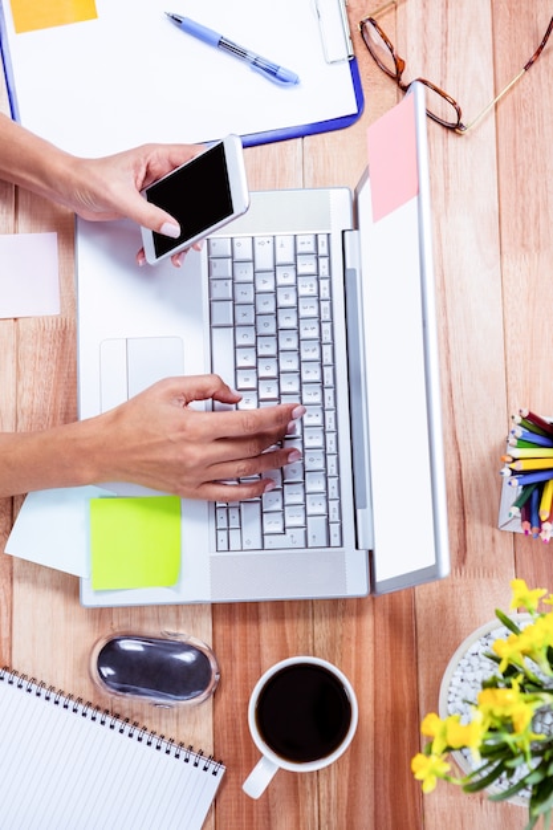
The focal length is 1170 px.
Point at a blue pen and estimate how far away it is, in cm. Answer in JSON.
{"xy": [235, 51], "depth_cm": 106.4}
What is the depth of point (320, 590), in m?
1.005
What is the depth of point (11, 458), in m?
1.022
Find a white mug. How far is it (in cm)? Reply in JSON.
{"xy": [299, 719], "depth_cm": 100.1}
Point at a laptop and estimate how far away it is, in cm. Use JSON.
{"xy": [300, 358], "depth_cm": 100.9}
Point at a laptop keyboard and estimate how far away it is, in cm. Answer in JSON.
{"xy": [277, 371], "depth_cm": 100.9}
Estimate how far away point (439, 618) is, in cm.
104.9
